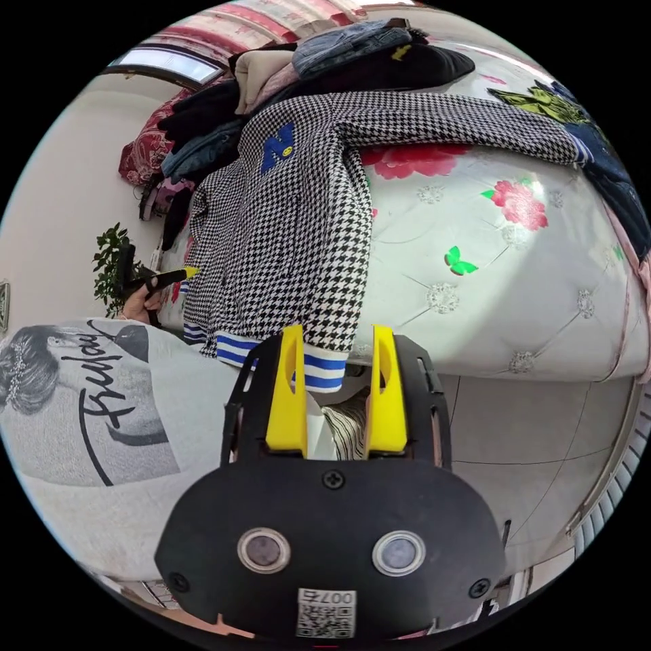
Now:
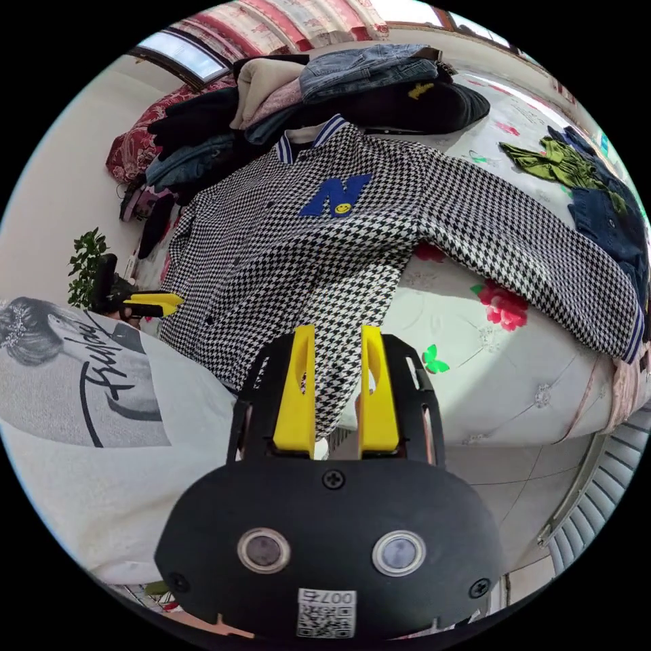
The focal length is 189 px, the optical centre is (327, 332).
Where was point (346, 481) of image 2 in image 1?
on the gripper
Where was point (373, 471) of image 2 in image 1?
on the gripper
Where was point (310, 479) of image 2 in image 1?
on the gripper
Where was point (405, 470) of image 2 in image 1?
on the gripper
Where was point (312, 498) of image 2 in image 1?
on the gripper
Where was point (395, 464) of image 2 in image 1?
on the gripper
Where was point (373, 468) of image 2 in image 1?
on the gripper
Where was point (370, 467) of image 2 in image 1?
on the gripper
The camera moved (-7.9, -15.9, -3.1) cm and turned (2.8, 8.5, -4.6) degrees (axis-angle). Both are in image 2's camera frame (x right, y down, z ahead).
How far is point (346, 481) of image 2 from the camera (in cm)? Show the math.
Match in image 1: it moves with the camera, so can't triangulate
Estimated depth ≈ 4.3 cm
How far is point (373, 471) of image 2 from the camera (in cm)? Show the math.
Match in image 1: it moves with the camera, so can't triangulate
Estimated depth ≈ 4.5 cm
